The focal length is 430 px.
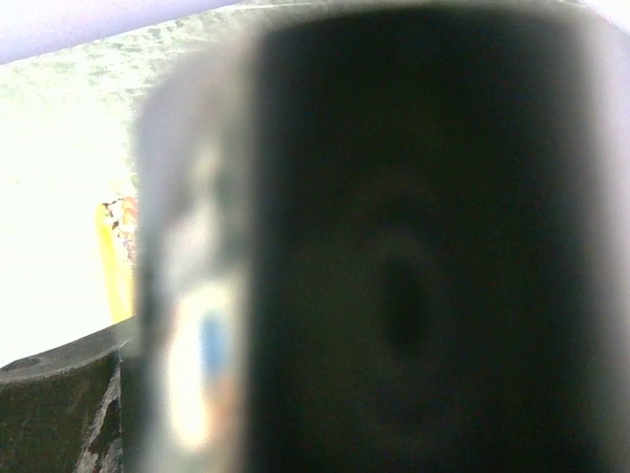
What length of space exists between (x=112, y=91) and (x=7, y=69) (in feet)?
0.375

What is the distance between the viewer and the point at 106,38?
45.2cm

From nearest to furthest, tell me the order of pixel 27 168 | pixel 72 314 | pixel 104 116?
pixel 72 314 < pixel 27 168 < pixel 104 116

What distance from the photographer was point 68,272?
0.305 m

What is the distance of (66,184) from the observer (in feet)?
1.138

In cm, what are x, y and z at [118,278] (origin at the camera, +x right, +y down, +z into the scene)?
(-13.0, 2.8, 29.2)

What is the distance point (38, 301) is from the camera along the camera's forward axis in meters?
0.294

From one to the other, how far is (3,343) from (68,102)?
0.736ft

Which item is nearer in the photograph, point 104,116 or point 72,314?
point 72,314

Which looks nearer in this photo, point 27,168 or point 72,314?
point 72,314

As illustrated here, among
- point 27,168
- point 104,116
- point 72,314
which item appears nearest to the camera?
point 72,314

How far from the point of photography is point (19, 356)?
0.274 m

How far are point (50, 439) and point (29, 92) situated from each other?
44.4 cm

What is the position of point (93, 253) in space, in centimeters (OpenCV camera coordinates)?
(-15.6, 1.2, 31.1)

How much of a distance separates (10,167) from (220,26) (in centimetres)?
24.2

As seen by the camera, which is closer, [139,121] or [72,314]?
[72,314]

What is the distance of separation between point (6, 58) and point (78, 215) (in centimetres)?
24.4

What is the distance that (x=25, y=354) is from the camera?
10.81 inches

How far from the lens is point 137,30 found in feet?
1.513

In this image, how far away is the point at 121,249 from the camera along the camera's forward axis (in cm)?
28.3

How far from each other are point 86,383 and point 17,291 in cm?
28.0

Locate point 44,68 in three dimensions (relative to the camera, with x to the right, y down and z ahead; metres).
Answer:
(-0.261, -0.163, 0.428)

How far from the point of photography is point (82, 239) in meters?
0.318
